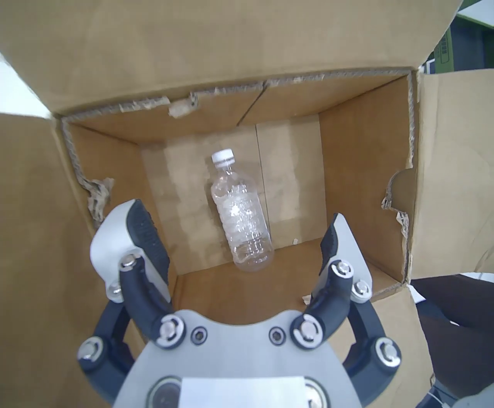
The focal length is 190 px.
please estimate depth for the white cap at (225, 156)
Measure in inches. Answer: 10.1 inches.
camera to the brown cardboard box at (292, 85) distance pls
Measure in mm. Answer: 150 millimetres.
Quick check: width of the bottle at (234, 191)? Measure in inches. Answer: 2.5 inches.
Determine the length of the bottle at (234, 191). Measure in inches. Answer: 7.3 inches.
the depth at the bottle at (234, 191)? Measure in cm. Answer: 27.3 centimetres.
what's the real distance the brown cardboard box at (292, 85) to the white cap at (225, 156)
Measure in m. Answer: 0.129 metres.
